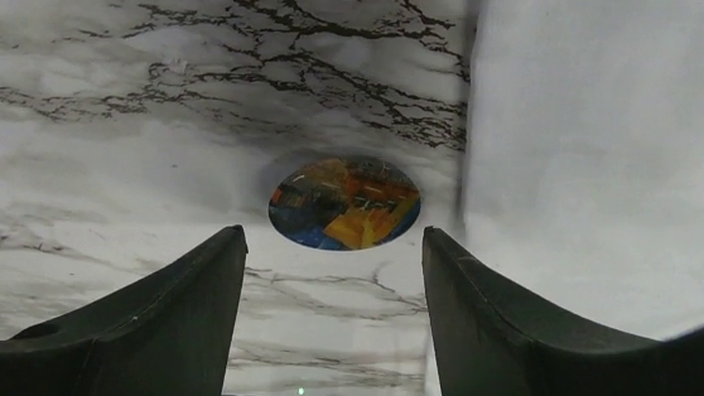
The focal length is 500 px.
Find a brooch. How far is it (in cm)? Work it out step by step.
Location: (346, 203)
Opposite edges: (269, 203), (420, 203)
Apparent span = 420 - 269 = 151 px
Physical span ≈ 4.3 cm
Distance from the camera = focal length × physical span / apparent span = 500 × 4.3 / 151 = 14.2 cm
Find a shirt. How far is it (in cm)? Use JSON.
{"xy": [615, 92], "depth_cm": 10.7}
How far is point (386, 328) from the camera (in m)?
0.234
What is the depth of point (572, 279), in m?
0.179
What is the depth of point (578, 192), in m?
0.136
